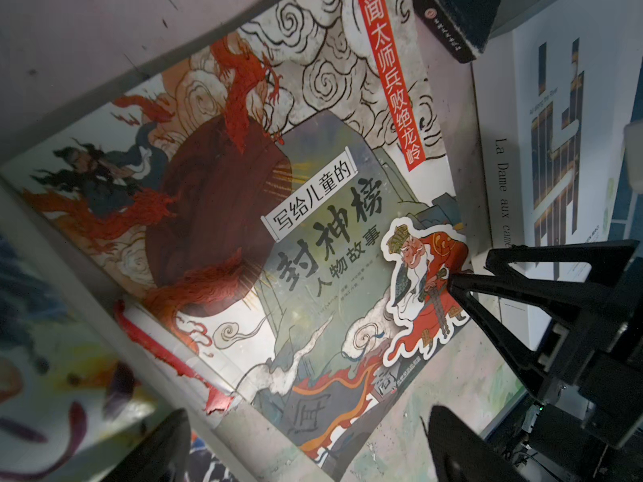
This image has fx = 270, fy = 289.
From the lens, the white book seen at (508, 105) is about 190 mm away.
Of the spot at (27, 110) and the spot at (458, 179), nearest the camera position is the spot at (27, 110).
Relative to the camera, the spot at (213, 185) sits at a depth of 110 mm.
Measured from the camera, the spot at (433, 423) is 86 mm away.
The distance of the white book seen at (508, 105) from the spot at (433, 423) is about 193 mm.
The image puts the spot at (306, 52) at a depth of 121 mm.
